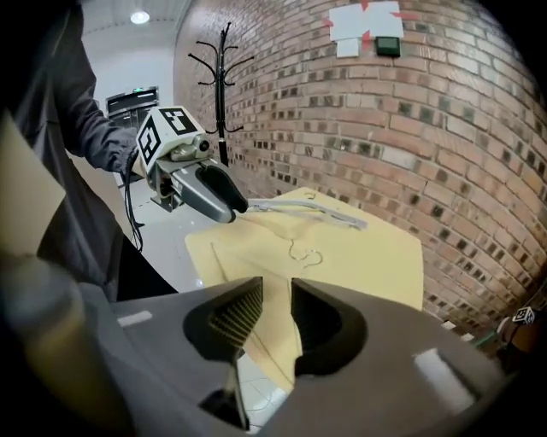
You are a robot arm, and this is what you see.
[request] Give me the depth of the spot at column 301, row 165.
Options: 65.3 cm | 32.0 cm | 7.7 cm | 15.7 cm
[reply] 65.3 cm
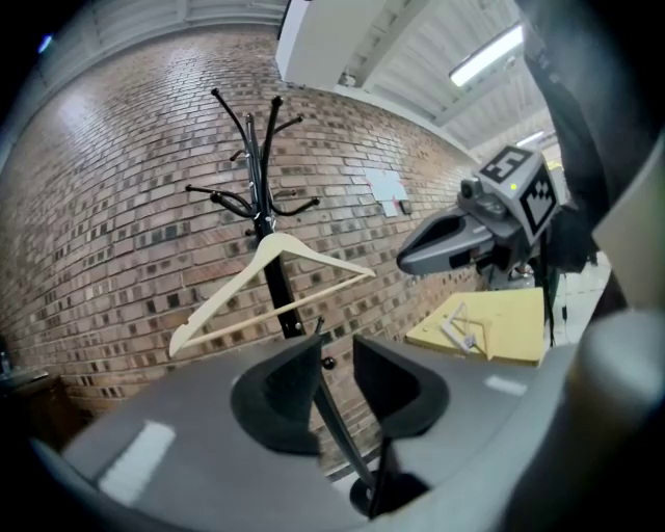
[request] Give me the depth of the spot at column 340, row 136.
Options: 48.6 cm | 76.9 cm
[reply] 76.9 cm
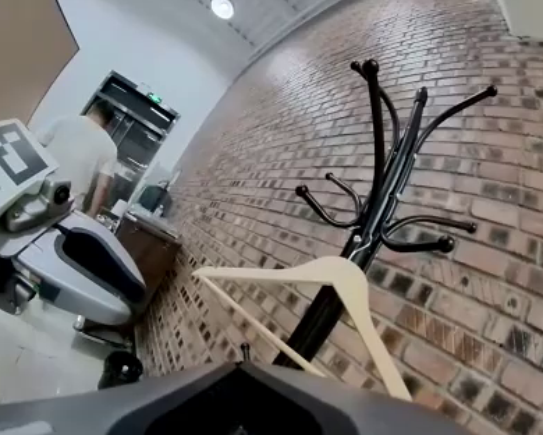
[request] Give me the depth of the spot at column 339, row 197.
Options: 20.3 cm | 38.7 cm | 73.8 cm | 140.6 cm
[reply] 73.8 cm
